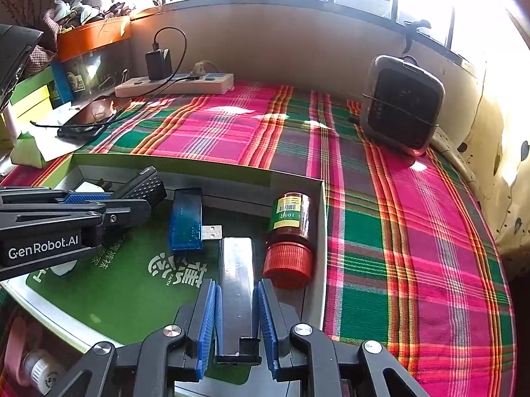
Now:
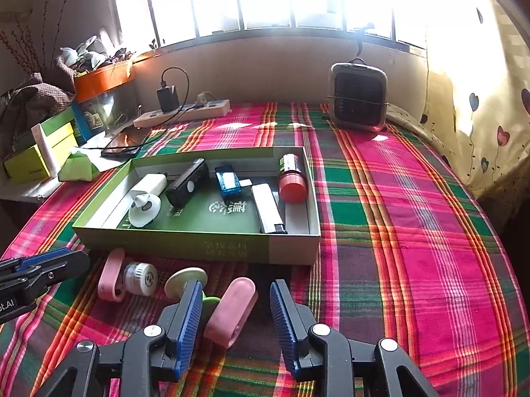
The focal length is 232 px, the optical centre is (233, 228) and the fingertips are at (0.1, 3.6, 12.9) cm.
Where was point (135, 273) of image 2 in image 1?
[32, 372]
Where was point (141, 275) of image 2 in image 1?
[39, 378]
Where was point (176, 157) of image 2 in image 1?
[126, 161]
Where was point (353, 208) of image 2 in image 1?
[373, 304]
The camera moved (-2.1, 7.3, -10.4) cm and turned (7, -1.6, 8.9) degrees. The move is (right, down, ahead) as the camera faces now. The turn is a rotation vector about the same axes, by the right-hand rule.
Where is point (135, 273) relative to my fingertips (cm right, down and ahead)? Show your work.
Match in image 1: (32, 372)
Lens distortion: too large to triangulate
Estimated depth ≈ 16.7 cm
Right of the camera ≈ -7.7 cm
Down from the camera ≈ 3.5 cm
From the fingertips = (right, down, depth) - fingertips = (-7.7, 3.5, 16.7) - (0.1, 3.6, 12.9) = (-7.8, -0.1, 3.8) cm
Between the fingers? no
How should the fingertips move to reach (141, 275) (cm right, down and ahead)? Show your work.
Match in image 1: (39, 378)
Lens distortion: too large to triangulate
Estimated depth ≈ 16.7 cm
Right of the camera ≈ -7.1 cm
Down from the camera ≈ 3.7 cm
From the fingertips = (right, down, depth) - fingertips = (-7.1, 3.7, 16.7) - (0.1, 3.6, 12.9) = (-7.2, 0.1, 3.8) cm
Between the fingers? no
